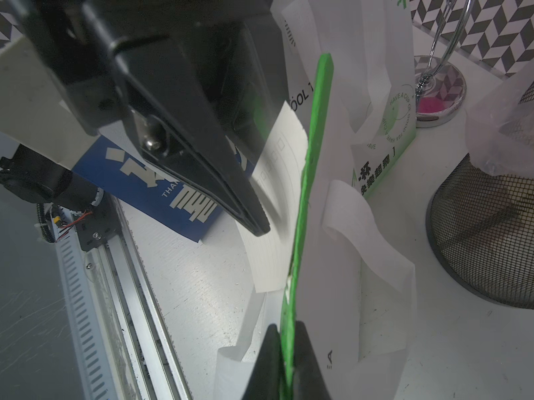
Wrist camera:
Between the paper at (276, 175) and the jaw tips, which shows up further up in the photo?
The paper at (276, 175)
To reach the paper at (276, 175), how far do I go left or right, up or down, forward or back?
Right by 0.001 m, up by 0.051 m, forward by 0.045 m
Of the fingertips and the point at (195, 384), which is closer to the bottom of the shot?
The point at (195, 384)
